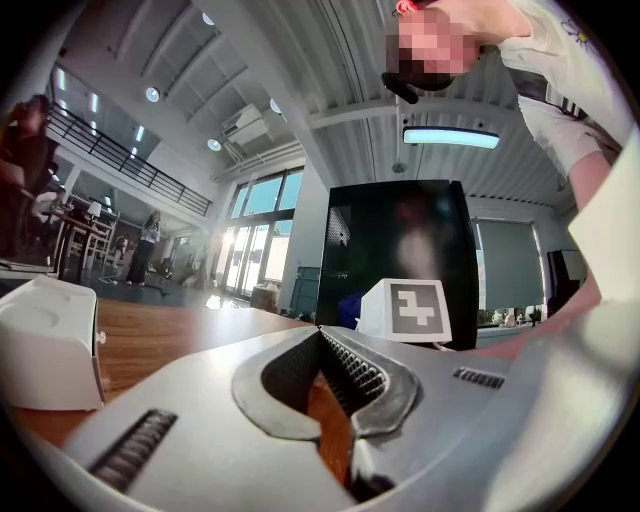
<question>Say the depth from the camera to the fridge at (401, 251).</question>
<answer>33 centimetres</answer>
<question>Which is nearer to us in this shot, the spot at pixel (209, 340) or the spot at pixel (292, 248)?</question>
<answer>The spot at pixel (209, 340)</answer>
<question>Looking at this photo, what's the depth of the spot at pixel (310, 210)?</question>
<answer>362 centimetres</answer>
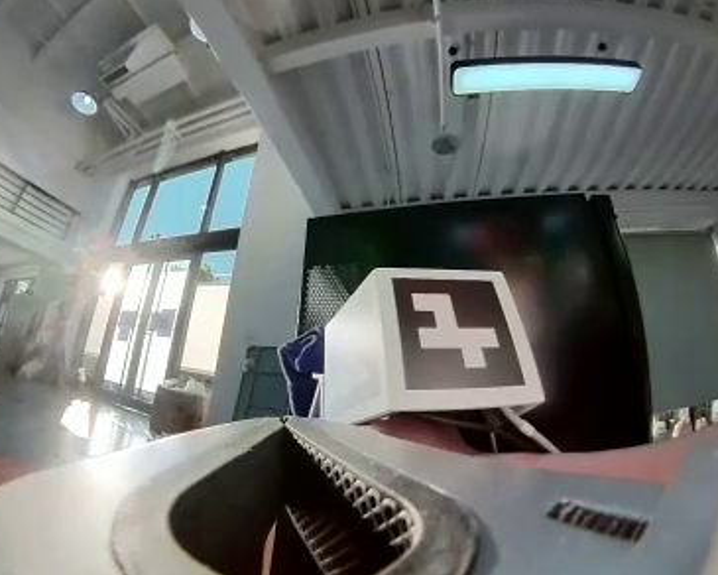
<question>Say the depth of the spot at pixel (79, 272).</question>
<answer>425 centimetres</answer>
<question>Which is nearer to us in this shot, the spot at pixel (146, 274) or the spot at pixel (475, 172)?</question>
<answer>The spot at pixel (475, 172)</answer>
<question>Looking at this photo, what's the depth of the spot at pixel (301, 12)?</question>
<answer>132 centimetres</answer>
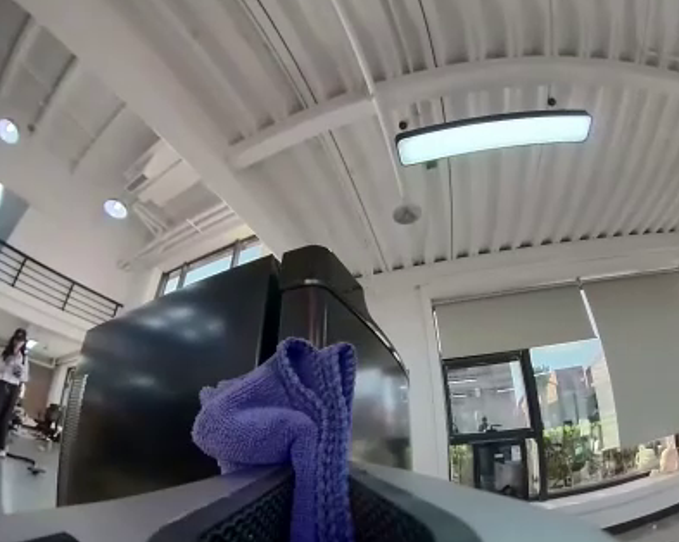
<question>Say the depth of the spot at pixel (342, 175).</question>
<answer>206 centimetres</answer>
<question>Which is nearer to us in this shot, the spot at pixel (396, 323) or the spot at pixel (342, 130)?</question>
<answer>The spot at pixel (342, 130)</answer>
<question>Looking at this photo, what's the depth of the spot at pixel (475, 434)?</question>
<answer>211 centimetres</answer>
